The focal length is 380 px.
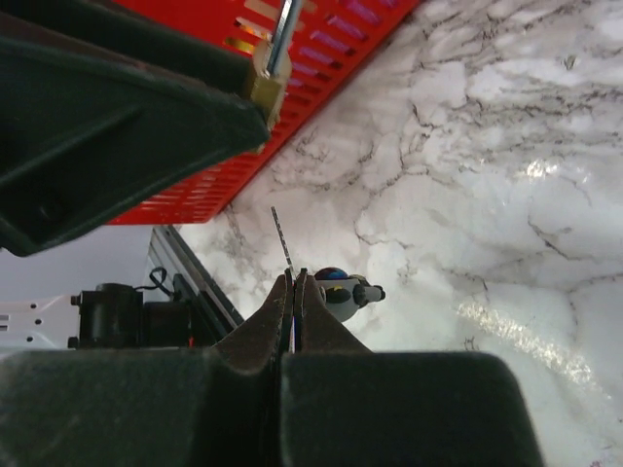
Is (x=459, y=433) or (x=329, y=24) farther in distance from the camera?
(x=329, y=24)

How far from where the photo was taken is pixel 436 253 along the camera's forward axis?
0.231m

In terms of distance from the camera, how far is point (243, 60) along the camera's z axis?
0.134 metres

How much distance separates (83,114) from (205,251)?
0.435m

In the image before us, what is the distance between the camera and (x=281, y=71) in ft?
0.358

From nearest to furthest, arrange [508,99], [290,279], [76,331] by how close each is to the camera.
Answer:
[290,279] → [508,99] → [76,331]

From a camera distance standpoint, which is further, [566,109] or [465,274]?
[465,274]

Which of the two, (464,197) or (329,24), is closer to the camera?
(464,197)

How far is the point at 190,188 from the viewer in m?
0.404

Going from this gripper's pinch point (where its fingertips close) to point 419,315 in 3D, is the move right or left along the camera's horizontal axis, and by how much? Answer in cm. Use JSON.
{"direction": "right", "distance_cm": 7.1}

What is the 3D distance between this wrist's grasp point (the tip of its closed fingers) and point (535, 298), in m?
0.119

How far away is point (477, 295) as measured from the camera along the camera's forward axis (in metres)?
0.208

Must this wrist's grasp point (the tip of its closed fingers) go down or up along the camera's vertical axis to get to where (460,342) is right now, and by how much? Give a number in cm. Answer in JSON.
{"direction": "down", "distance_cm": 4.0}

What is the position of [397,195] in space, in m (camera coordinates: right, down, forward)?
(0.057, -0.028, 0.260)

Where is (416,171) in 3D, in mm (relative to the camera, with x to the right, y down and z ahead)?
(67, -42, 249)

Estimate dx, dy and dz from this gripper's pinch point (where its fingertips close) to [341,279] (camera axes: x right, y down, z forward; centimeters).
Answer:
(1.8, -0.1, 1.7)

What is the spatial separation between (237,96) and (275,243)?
276 millimetres

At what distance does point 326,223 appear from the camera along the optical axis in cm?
32.0

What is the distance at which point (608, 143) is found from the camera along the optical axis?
166mm

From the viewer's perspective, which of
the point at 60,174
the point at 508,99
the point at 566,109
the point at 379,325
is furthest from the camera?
the point at 379,325

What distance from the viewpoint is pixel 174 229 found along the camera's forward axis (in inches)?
25.74

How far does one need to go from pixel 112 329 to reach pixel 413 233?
36.8cm

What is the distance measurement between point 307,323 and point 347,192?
21.6 cm

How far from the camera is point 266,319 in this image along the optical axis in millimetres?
100

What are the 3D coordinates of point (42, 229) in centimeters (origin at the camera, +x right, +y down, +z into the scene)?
(-8.3, -0.2, 11.5)

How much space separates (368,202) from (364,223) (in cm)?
1.5

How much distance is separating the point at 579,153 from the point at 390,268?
125mm
